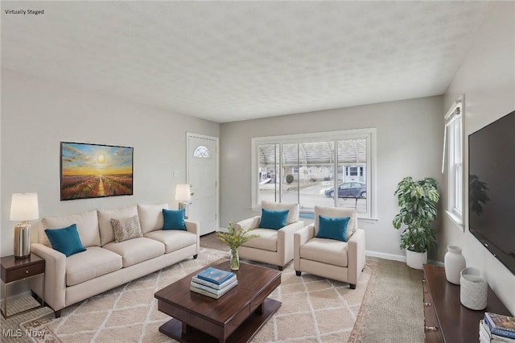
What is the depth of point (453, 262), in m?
2.184
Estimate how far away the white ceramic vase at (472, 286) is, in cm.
176.6
